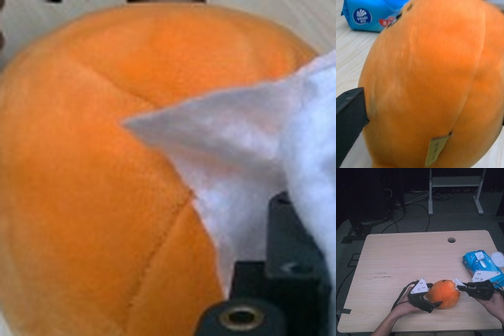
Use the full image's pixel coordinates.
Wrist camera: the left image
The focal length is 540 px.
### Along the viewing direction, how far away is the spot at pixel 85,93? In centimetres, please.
About 11.6 cm.

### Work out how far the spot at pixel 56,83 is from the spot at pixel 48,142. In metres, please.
About 0.015 m.

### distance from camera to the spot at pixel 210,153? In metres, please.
About 0.105 m.

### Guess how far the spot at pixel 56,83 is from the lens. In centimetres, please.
About 12.2 cm.

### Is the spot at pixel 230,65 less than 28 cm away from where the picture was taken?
Yes.

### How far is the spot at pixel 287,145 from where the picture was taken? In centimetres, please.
About 9.2 cm.

